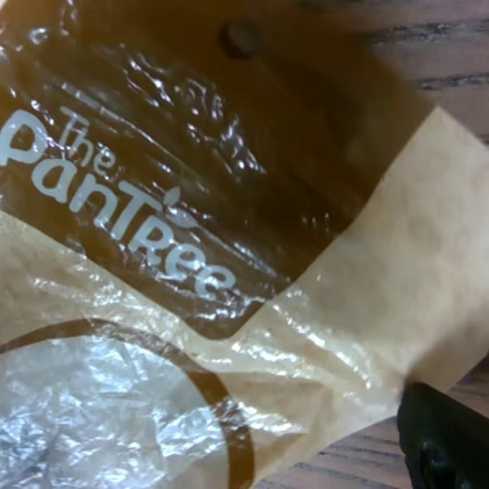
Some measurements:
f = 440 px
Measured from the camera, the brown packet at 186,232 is 4 inches away.
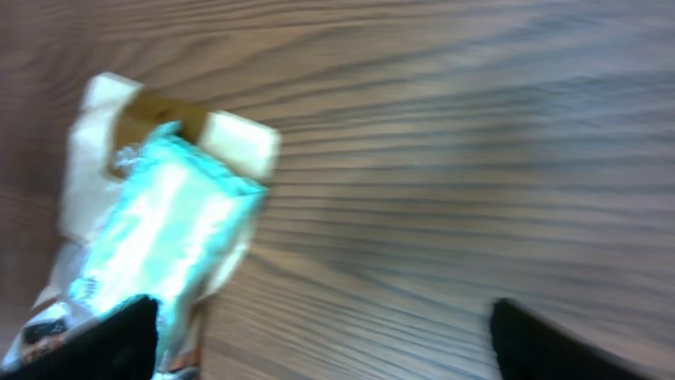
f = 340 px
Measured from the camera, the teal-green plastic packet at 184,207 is 7 inches away.
